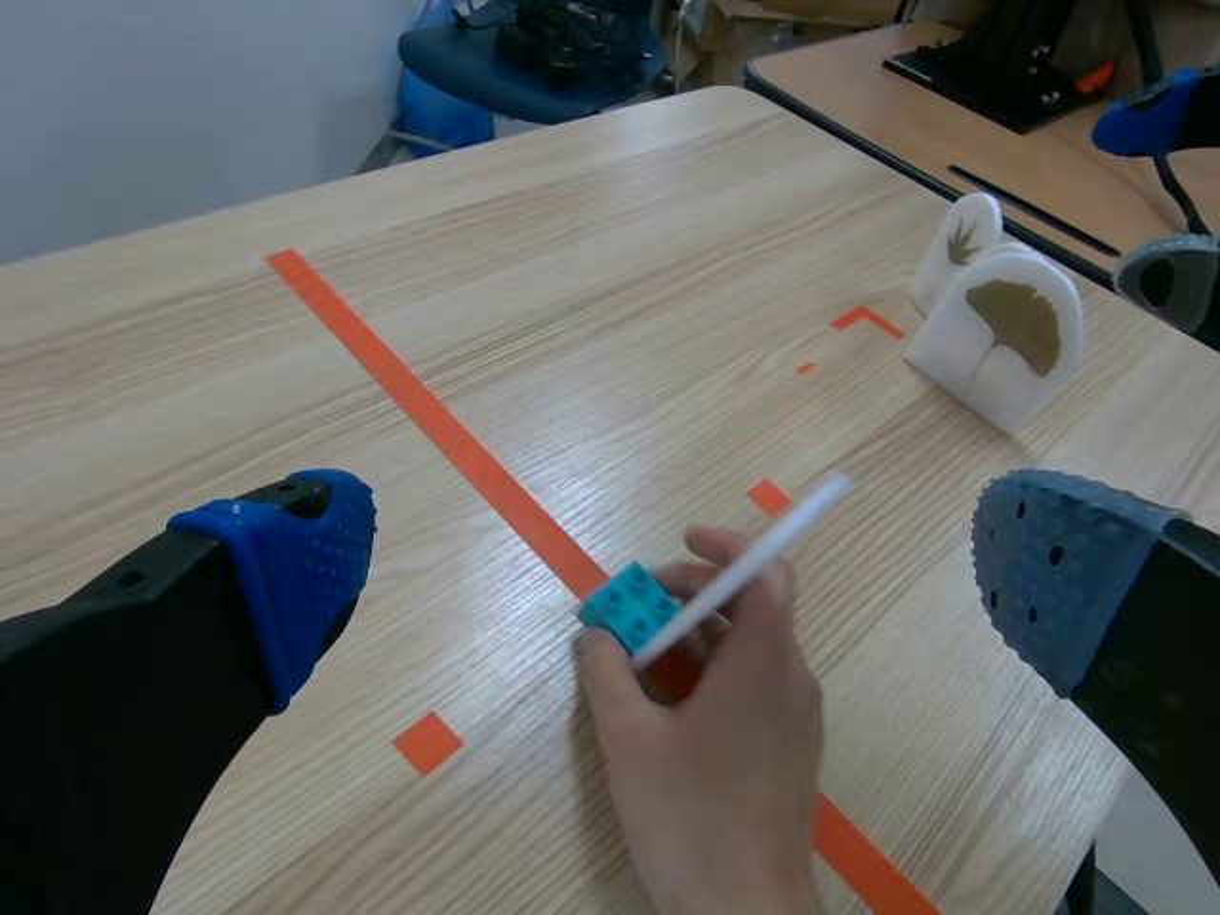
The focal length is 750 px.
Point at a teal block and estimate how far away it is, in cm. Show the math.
Location: (626, 605)
Opposite edges: (605, 586), (654, 635)
Span in the image = √((654 − 605)² + (635 − 586)²) = 69 px
Actual span ≈ 3.0 cm
Distance from the camera = focal length × actual span / span in the image = 750 × 3.0 / 69 = 32.6 cm
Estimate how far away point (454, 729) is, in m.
0.305
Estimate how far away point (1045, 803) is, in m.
0.322
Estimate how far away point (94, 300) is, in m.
0.429
